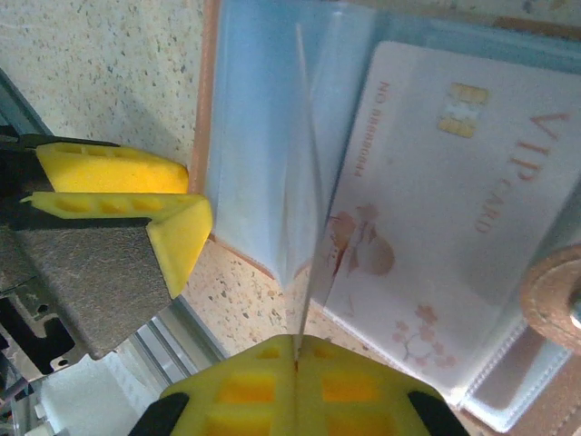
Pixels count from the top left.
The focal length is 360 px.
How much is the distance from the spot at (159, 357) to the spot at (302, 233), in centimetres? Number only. 17.8
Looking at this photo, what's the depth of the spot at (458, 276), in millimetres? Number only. 93
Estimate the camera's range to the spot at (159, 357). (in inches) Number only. 9.8
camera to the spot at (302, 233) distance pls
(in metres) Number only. 0.130
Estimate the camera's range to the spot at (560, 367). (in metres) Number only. 0.084
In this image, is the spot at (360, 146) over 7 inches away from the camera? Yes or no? No.
